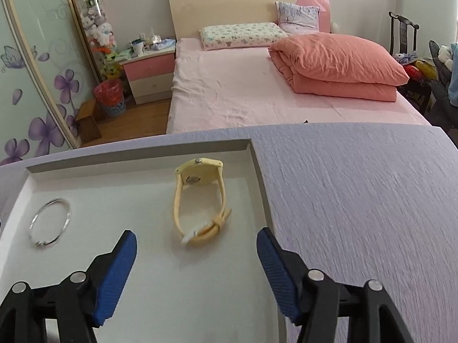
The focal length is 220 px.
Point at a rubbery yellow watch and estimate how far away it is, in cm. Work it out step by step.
Pixel: (198, 172)
Endpoints: (193, 159), (206, 242)
Span in the image = √((206 − 193)² + (242 − 159)²) = 84 px
Physical span ≈ 7.6 cm
Distance = focal length × physical span / span in the image = 220 × 7.6 / 84 = 19.9 cm
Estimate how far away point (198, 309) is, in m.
0.152
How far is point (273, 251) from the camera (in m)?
0.090
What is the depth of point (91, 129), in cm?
159.6
